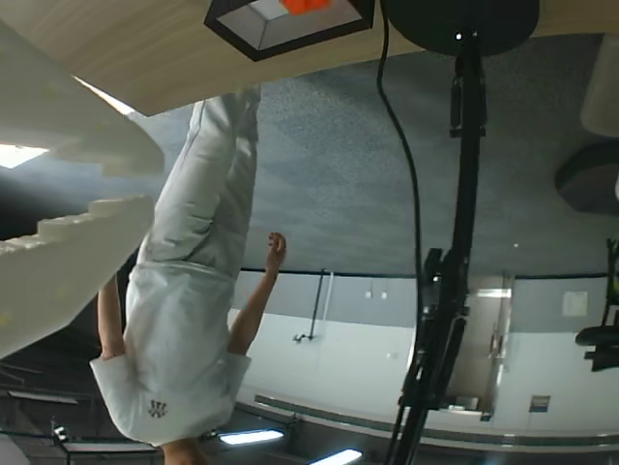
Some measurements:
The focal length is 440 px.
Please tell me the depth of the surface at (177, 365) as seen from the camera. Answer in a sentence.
The distance between the lens and the surface at (177, 365) is 71.3 centimeters.

